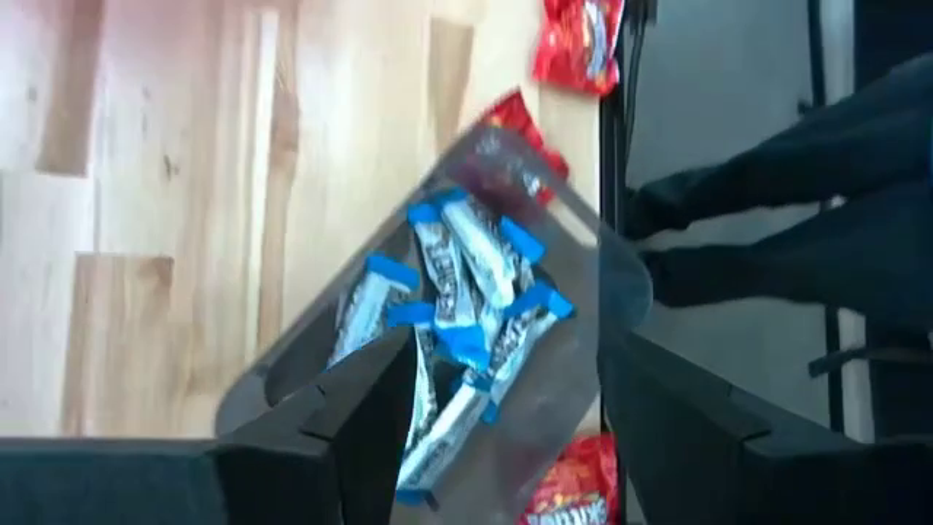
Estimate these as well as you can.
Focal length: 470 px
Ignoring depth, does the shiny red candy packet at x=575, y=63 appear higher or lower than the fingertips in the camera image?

In the camera image, the shiny red candy packet at x=575, y=63 appears higher than the fingertips.

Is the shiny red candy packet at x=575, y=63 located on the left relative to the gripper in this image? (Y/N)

N.

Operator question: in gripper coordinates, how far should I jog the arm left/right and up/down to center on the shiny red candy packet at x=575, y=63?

Go 65 millimetres to the right and 77 millimetres up.

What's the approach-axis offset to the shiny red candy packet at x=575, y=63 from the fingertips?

Close to 271 millimetres.

